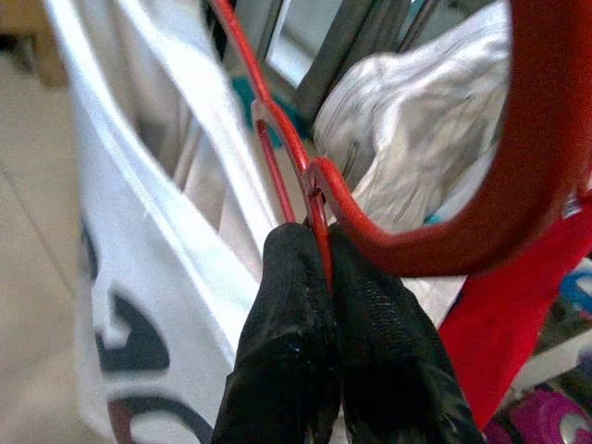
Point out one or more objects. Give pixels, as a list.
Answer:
- red hanger (305, 185)

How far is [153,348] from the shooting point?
223mm

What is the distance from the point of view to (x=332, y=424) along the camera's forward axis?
6.5cm

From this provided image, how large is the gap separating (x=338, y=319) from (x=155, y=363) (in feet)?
0.650

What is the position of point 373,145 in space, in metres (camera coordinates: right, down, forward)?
(0.083, -0.075, 0.391)

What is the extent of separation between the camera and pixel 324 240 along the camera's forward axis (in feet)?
0.266

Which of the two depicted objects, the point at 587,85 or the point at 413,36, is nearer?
the point at 587,85

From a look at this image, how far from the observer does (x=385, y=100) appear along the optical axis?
1.203 feet

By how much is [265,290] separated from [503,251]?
0.041 meters

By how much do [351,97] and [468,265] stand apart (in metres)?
0.417

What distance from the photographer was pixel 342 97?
1.525 ft

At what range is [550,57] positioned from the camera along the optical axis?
0.055 metres

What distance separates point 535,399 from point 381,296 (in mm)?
1182

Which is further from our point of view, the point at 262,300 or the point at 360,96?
the point at 360,96

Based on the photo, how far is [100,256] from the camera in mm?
211

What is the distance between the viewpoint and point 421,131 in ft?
1.418

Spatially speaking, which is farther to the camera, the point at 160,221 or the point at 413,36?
the point at 413,36

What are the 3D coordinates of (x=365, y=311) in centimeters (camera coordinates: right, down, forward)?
(1.2, 1.6, 6.3)
